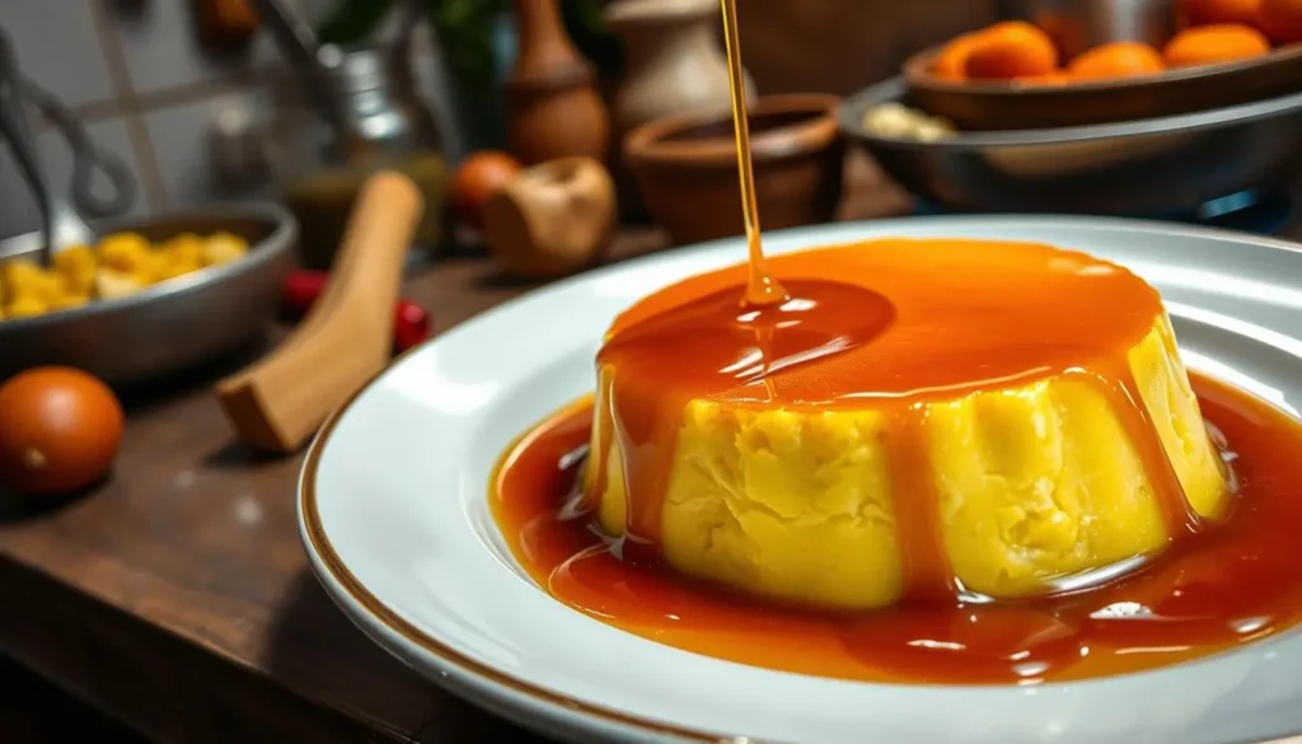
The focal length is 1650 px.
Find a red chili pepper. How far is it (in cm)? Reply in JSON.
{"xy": [314, 286], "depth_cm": 96.3}
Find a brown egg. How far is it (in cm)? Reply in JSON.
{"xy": [481, 182], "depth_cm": 104.4}
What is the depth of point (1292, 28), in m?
0.813
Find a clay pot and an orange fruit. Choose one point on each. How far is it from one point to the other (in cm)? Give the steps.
Clay pot: pixel (710, 167), depth ≈ 89.3 cm
Orange fruit: pixel (1116, 61), depth ≈ 82.3 cm
Offset across the image ≈ 20.5 cm
Depth offset = 89.3 − 82.3 = 7.0 cm
Straight-line distance = √(offset across the image² + depth offset²) = √(20.5² + 7.0²) = 21.7 cm
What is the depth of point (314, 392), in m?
0.765
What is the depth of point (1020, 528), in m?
0.593
